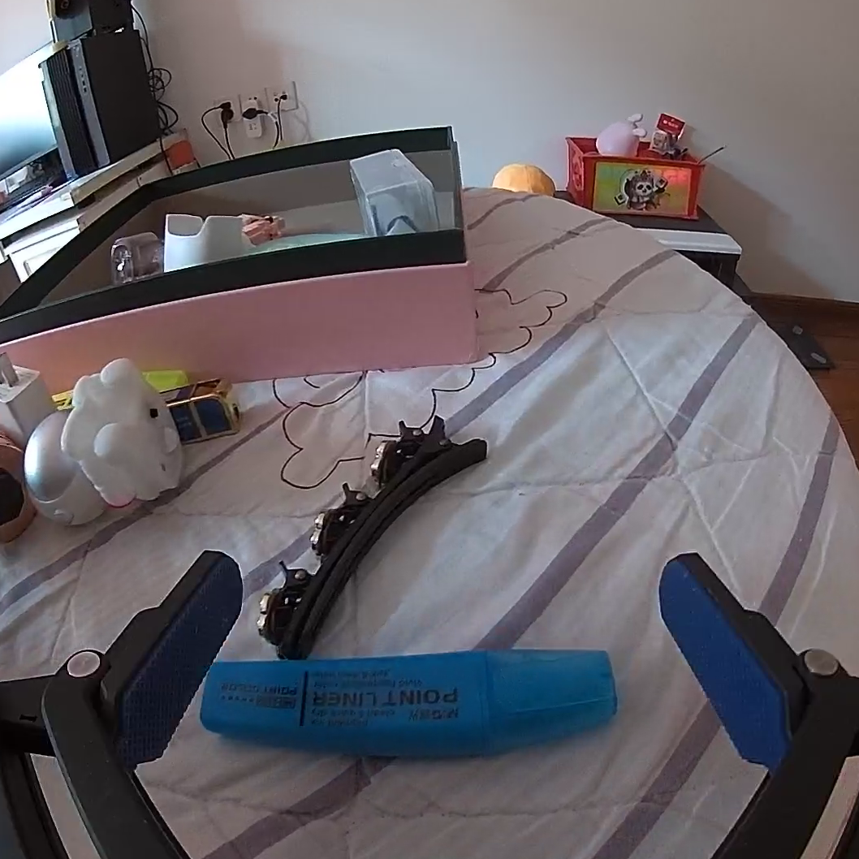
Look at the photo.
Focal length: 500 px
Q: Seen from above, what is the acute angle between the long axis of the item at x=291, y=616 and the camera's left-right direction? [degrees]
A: 52
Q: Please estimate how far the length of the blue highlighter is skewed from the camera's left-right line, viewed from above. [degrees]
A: 1
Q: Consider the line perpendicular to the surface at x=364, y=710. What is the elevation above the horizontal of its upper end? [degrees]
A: 86
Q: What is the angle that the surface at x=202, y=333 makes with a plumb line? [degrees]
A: 1
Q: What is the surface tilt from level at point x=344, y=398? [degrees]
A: 0
